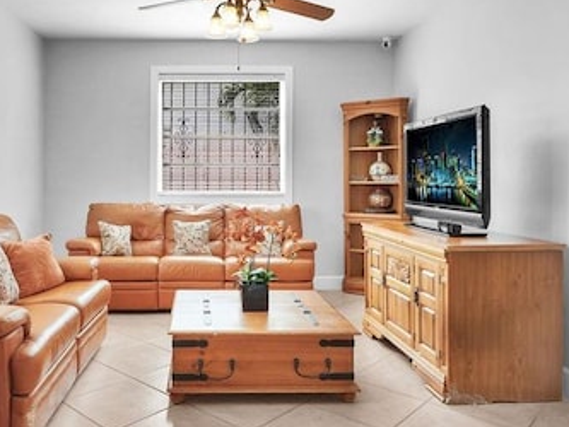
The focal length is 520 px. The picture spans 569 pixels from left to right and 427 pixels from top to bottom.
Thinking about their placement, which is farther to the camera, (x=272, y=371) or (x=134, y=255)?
(x=134, y=255)

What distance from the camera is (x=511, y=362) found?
3.05 m

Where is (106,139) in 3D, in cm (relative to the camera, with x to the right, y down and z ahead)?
(-197, -82, 549)

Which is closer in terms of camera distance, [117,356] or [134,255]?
[117,356]

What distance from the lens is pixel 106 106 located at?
545cm

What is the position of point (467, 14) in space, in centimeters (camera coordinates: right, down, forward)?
(140, -157, 422)

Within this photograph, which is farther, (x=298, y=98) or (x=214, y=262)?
(x=298, y=98)

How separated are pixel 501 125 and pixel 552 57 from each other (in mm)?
650

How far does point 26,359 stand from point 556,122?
122 inches

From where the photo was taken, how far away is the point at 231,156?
5902mm

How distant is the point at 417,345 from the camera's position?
334 centimetres

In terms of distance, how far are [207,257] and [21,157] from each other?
2.01 m

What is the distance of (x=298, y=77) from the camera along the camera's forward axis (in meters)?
5.75

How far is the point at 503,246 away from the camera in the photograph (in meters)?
2.98

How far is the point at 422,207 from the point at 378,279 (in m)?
0.61

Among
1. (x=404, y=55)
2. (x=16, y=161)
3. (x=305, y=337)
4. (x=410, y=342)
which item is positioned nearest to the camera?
(x=305, y=337)

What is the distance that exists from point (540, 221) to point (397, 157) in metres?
2.39

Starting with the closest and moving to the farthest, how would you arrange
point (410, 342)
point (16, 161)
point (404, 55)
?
point (410, 342) < point (16, 161) < point (404, 55)

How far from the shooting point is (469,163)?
3.34m

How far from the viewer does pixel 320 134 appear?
5.84 m

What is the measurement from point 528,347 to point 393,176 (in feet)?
9.20

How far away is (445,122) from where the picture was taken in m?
3.54

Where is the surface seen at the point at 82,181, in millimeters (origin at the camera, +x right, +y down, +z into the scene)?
(-2238, -349, 5483)
